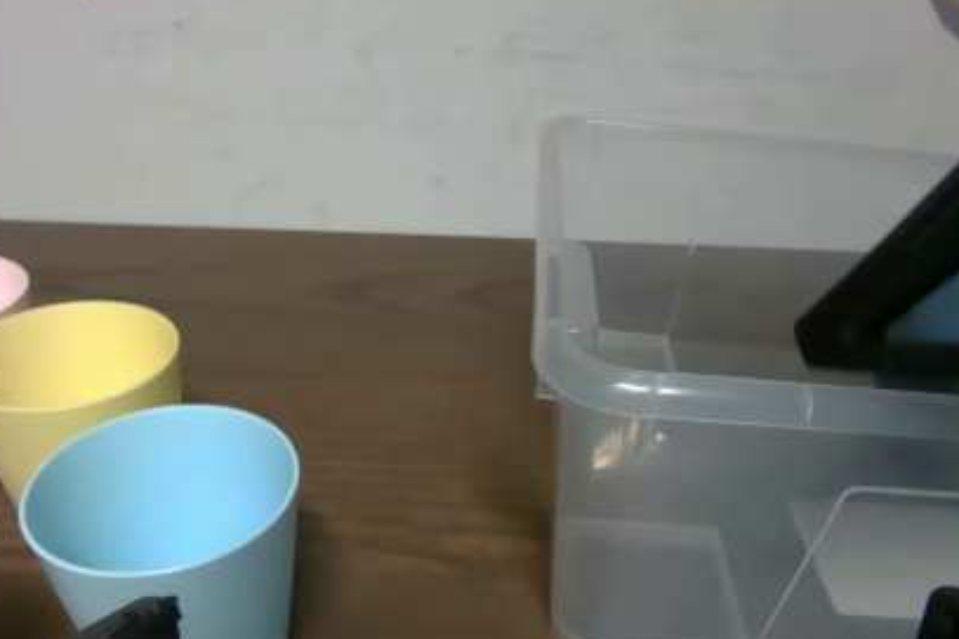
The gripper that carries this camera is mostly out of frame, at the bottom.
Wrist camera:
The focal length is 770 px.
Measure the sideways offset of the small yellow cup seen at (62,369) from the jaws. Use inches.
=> left 7.7
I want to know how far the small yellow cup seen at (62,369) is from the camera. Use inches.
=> 12.3
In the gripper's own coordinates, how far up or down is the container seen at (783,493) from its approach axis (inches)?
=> down 2.4
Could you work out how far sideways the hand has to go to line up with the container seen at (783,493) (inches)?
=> right 2.9
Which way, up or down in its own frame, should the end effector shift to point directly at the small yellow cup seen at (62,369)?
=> down
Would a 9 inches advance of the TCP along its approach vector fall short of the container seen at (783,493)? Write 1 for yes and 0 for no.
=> 0
